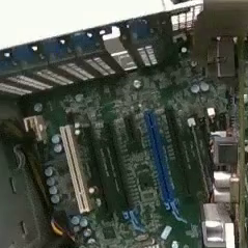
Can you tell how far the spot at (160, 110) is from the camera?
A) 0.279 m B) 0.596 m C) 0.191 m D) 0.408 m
D) 0.408 m
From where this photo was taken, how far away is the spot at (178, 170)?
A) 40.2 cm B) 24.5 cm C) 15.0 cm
A) 40.2 cm
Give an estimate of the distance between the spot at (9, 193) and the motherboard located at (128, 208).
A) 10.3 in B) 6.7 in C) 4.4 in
C) 4.4 in
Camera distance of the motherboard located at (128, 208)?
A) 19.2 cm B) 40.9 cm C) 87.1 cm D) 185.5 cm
B) 40.9 cm
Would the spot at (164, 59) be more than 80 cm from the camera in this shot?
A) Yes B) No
B) No
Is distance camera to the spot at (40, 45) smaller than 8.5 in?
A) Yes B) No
B) No
